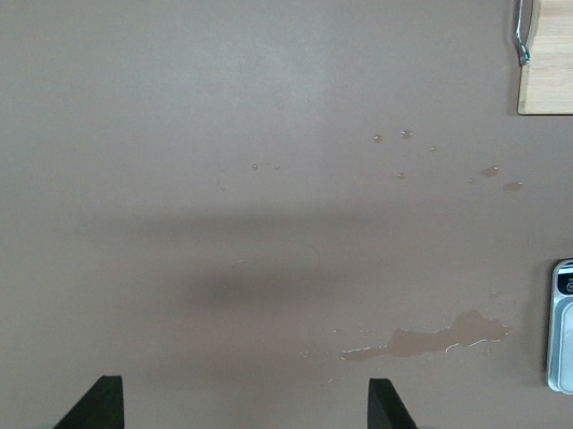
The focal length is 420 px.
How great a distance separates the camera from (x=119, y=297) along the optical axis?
0.56m

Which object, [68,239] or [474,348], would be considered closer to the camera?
[68,239]

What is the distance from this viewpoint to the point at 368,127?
54.0cm

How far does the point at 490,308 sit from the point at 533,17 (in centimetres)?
38.4

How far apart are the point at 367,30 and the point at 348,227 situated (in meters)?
0.25

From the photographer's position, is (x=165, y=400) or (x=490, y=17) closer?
(x=490, y=17)

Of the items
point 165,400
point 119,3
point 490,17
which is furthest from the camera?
point 165,400

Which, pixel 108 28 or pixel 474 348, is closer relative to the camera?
pixel 108 28

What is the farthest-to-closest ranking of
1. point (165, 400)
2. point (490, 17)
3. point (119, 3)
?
point (165, 400), point (490, 17), point (119, 3)

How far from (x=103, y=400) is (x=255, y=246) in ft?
1.41

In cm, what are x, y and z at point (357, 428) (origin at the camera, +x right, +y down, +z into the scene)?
(10.7, 32.6, 62.3)

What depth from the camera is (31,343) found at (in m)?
0.56

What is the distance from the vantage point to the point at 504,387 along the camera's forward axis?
2.060 feet

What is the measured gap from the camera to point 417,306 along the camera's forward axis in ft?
1.94

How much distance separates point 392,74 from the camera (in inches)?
20.86

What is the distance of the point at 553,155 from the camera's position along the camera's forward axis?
56.5cm

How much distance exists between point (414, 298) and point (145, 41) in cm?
48.6

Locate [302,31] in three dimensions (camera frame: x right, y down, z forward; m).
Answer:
(0.019, -0.221, 0.512)

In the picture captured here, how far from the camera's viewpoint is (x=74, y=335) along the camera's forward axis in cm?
56.3

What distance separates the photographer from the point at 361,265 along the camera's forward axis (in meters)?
0.57

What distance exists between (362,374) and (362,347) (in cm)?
4.4

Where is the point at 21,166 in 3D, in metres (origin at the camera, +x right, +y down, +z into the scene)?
(-0.336, -0.061, 0.517)

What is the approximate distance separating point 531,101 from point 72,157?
0.59 meters
